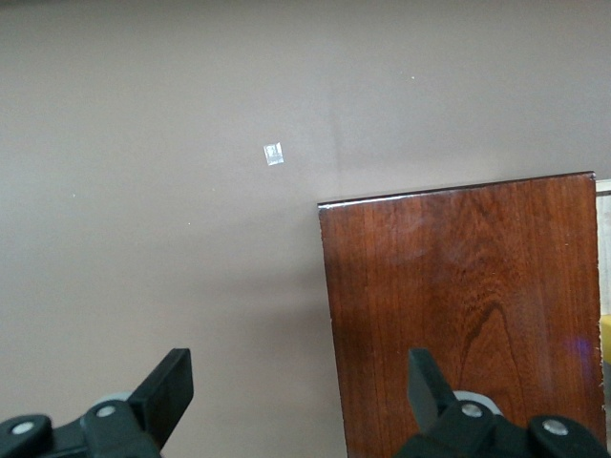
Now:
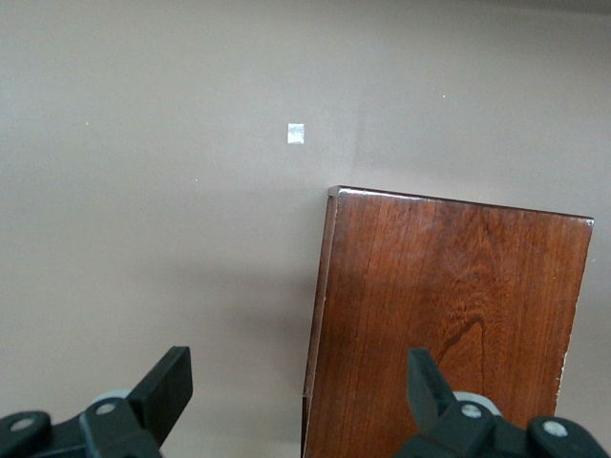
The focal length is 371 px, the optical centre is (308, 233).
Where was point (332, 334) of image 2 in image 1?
[347, 354]
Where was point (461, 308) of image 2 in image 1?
[474, 298]
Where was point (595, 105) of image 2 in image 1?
[575, 45]
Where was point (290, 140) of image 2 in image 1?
[270, 162]
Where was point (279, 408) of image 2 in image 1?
[324, 428]
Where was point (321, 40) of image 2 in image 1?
[275, 55]
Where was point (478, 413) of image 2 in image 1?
on the gripper
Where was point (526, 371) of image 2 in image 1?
[561, 348]
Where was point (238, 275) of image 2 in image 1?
[251, 306]
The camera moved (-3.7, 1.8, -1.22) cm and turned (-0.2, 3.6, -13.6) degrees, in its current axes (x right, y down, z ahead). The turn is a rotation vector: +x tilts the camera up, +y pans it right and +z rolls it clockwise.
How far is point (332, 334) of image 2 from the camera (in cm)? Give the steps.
In image 1: (347, 354)
Lens distortion: small
Corrected for the turn = (347, 354) rotated by (0.2, -3.6, 13.6) degrees = (295, 355)
Parallax in x = 295 − 332 = -37 px
Pixels from centre = 295 − 308 = -13 px
Depth = (focal length × move right − pixels from centre × move ahead) / parallax = (371 × (-3.7) − (-13) × (-1.22)) / (-37) = (-1372.7 − 15.86) / (-37) = -1388.56 / (-37) = 37.5 cm
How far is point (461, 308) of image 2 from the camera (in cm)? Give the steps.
In image 1: (474, 298)
Lens distortion: small
Corrected for the turn = (474, 298) rotated by (0.2, -3.6, 13.6) degrees = (428, 329)
Parallax in x = 428 − 461 = -33 px
Pixels from centre = 428 − 308 = 120 px
Depth = (focal length × move right − pixels from centre × move ahead) / parallax = (371 × (-3.7) − 120 × (-1.22)) / (-33) = (-1372.7 − (-146.4)) / (-33) = -1226.3 / (-33) = 37.2 cm
